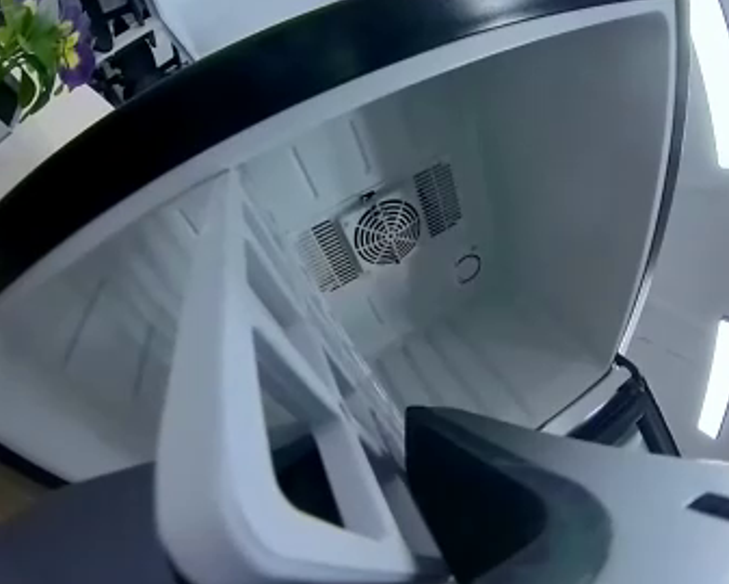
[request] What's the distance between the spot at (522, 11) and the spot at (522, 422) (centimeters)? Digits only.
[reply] 37.1
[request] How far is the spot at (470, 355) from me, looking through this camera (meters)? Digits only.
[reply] 0.411
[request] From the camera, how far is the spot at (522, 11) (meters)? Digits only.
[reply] 0.077
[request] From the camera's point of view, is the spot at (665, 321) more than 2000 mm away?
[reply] yes
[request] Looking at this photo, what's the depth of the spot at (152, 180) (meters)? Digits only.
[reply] 0.075
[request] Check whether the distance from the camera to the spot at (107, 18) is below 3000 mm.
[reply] yes
